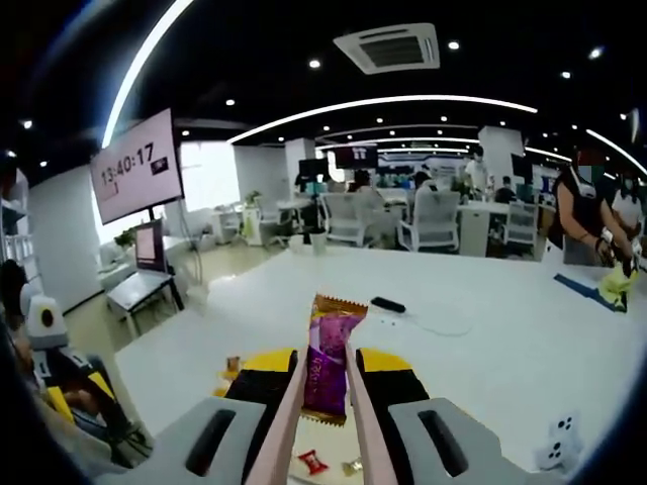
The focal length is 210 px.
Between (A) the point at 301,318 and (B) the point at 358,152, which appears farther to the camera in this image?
(B) the point at 358,152

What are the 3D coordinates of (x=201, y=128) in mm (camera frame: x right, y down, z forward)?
(-2837, -2748, 3651)

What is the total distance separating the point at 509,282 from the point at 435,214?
1.267 m

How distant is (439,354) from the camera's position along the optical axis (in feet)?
1.349

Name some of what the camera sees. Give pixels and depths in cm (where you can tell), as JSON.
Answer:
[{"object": "yellow cloth", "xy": [615, 283]}, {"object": "white table", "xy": [474, 333], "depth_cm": 43.8}, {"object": "red candy", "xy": [312, 463]}, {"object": "purple snack packet", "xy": [330, 356], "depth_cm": 11.4}]

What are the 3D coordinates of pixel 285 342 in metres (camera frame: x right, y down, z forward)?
(-0.110, 0.242, 0.520)

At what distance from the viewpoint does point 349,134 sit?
5690 millimetres

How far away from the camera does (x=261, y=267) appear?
40.98 inches

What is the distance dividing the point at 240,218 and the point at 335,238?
2.829 meters

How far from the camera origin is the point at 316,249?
3.536 feet

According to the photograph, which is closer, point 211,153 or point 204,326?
point 204,326

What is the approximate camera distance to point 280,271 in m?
0.977

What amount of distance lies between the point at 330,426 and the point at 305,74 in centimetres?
373.5

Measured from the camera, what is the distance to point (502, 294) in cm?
56.0

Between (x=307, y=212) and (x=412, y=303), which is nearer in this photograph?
(x=412, y=303)

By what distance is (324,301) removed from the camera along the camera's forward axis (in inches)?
5.80

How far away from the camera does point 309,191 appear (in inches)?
162.51

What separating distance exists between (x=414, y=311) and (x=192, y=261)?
13.037 ft
